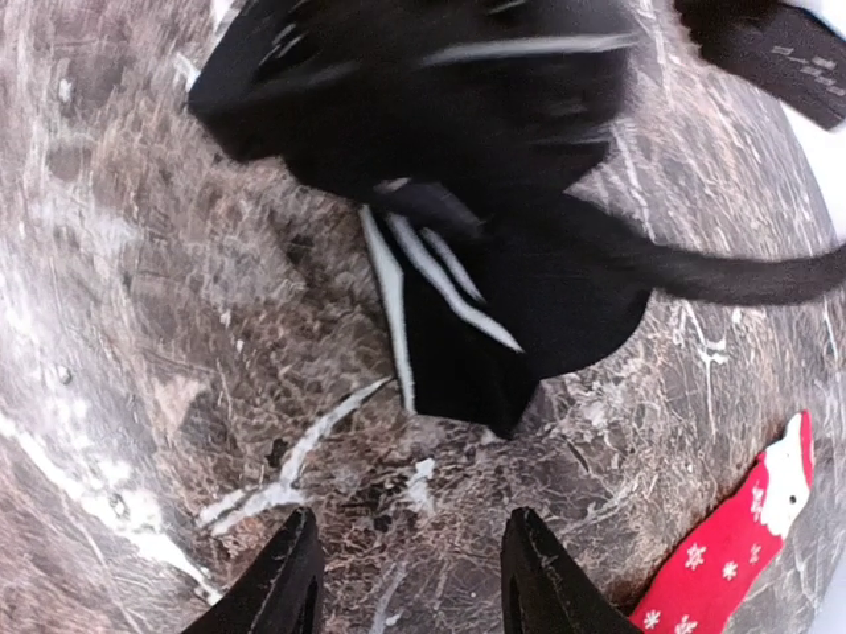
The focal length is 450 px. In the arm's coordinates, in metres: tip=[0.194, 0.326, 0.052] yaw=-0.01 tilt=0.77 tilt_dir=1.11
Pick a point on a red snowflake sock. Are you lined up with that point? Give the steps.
Red snowflake sock: at (701, 587)
Spot straight below the gripper: (361, 513)
Offset right in the picture ≈ 0.180 m
Offset up in the picture ≈ -0.070 m
Picture right, in the arm's axes = (cos(yaw), sin(yaw)) = (cos(-0.01), sin(-0.01)) = (1.000, -0.010)
Picture up, in the arm's axes = (-sin(yaw), cos(yaw)) = (0.010, 1.000)
Move = offset right × picture right + offset up × picture up = 0.180 × (1.000, -0.010) + (-0.070) × (0.010, 1.000) = (0.179, -0.072) m
New position = tip + move = (0.194, 0.326) + (0.179, -0.072) = (0.373, 0.254) m
Length of the move = √(0.179² + (-0.072)²) = 0.193 m
Lined up (within 0.02 m)? 0.193 ≥ 0.02, so no
